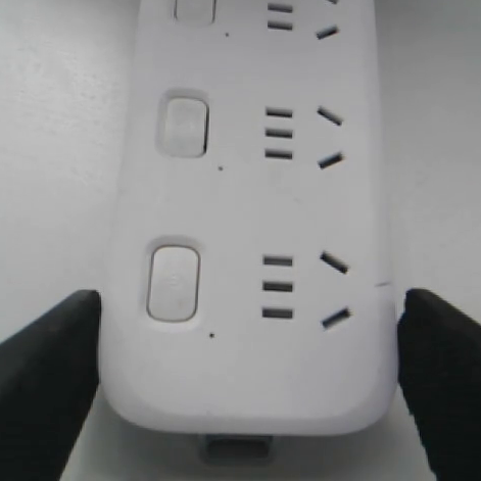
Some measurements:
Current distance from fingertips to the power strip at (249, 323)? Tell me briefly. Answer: The fingertips are 10 millimeters from the power strip at (249, 323).
